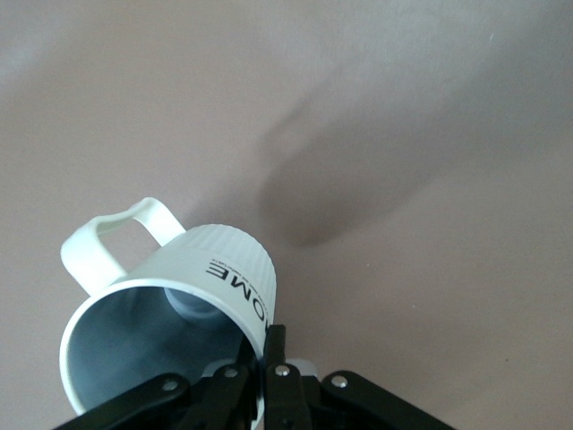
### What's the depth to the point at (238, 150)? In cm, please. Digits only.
29

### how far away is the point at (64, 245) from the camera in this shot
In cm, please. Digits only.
14

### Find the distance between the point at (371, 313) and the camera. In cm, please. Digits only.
32

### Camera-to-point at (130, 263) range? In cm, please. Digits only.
32

